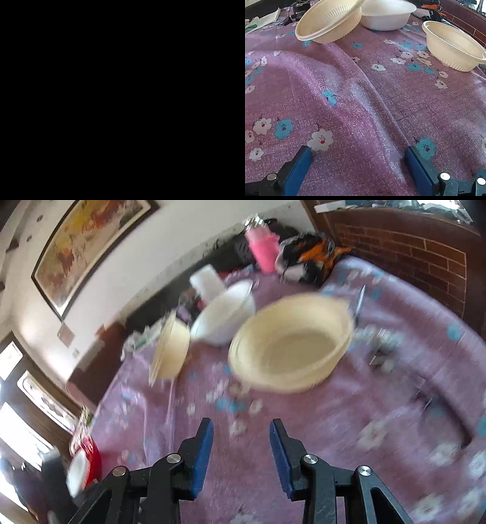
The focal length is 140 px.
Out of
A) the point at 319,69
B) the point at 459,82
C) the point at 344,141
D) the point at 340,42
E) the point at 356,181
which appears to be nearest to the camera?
the point at 356,181

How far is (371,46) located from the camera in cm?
23.9

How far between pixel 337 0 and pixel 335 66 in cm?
18.2

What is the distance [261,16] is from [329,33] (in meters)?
1.496

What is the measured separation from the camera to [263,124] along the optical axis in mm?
127

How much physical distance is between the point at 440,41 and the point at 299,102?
0.730ft

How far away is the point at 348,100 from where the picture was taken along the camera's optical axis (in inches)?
5.53

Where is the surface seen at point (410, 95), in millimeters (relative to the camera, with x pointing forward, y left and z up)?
(166, -55, 4)

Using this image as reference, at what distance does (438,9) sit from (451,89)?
404mm

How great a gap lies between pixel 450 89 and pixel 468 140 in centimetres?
8.1

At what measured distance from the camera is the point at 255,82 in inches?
6.89

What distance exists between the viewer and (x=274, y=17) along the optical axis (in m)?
0.424

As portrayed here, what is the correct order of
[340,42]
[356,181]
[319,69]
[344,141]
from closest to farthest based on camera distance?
[356,181], [344,141], [319,69], [340,42]

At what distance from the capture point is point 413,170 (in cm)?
9.3

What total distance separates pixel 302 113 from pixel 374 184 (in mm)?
103

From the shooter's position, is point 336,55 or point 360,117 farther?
point 336,55

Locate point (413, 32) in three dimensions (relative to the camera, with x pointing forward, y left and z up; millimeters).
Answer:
(301, -116, 159)

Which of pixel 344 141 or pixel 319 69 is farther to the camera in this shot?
pixel 319 69

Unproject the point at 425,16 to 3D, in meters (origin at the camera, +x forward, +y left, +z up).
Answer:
(0.369, -0.195, 0.266)

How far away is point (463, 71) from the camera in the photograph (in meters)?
0.211

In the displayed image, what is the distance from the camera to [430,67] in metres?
0.211

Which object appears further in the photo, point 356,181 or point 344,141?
point 344,141

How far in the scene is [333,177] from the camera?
0.328ft
